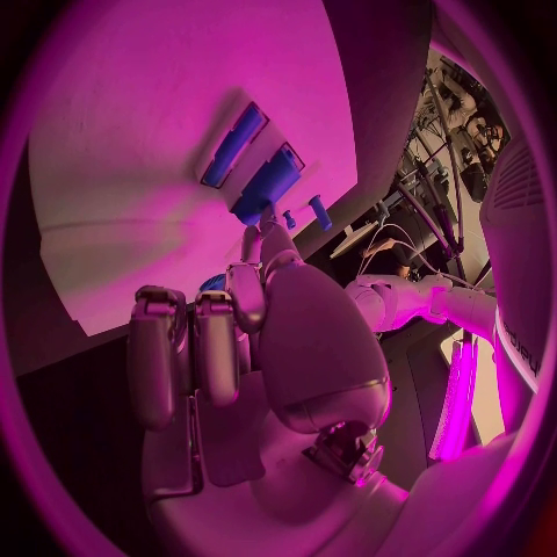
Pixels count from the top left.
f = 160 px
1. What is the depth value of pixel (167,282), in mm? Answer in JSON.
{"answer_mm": 191}
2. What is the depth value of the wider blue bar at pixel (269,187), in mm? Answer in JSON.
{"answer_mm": 110}
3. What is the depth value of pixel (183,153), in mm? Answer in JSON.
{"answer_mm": 77}
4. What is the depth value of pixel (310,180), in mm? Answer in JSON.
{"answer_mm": 177}
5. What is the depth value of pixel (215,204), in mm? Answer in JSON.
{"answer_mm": 134}
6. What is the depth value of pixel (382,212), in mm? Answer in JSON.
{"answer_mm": 1095}
